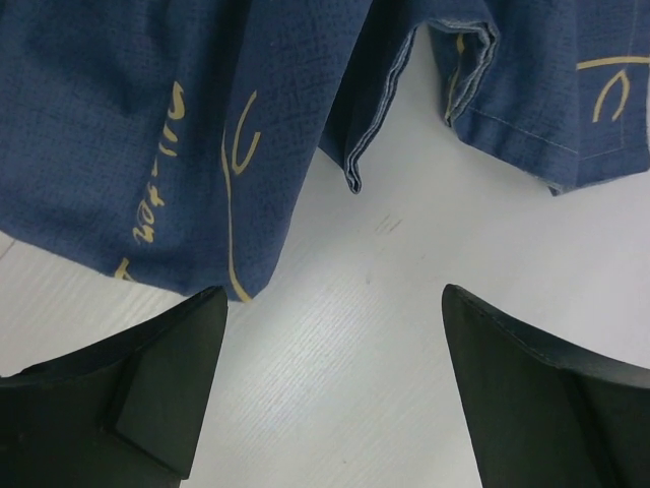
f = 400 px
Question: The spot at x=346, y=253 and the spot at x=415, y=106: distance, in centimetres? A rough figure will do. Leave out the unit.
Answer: 10

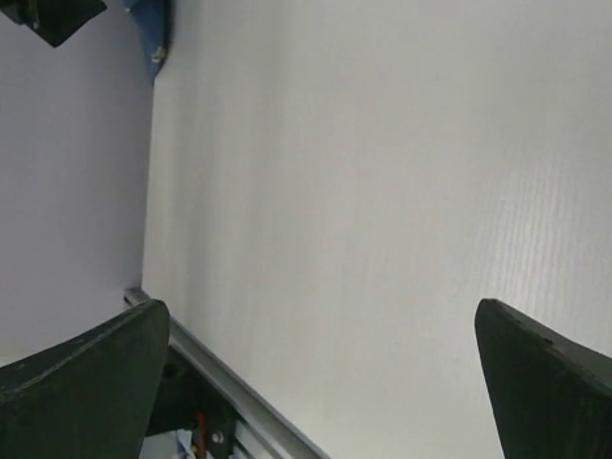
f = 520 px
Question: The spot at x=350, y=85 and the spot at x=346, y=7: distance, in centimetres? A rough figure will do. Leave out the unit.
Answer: 6

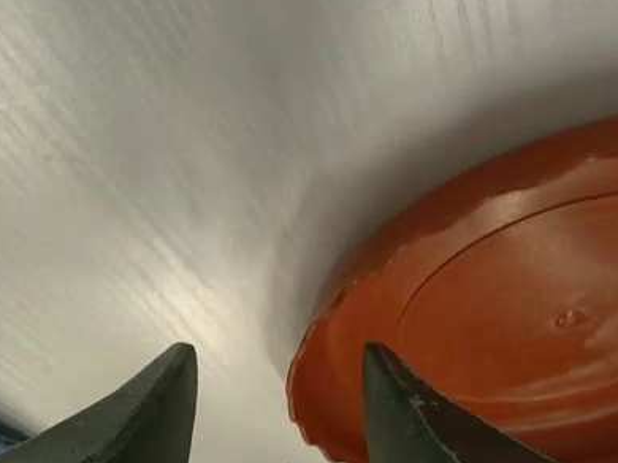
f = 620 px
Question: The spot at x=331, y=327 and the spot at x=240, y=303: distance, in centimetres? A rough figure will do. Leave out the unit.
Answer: 3

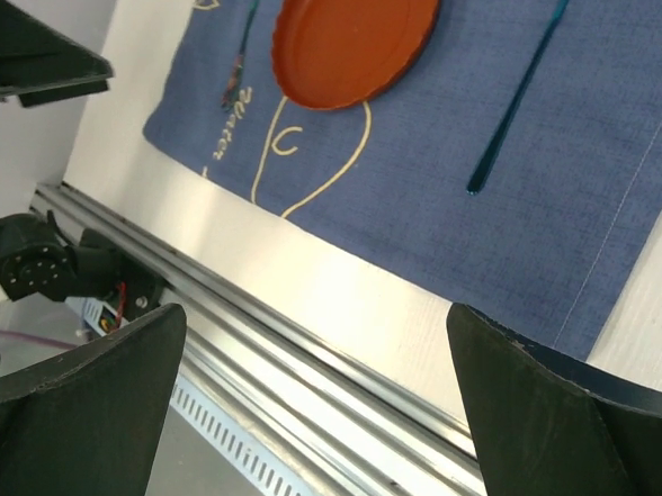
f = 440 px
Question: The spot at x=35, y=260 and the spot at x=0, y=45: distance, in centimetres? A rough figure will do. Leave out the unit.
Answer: 23

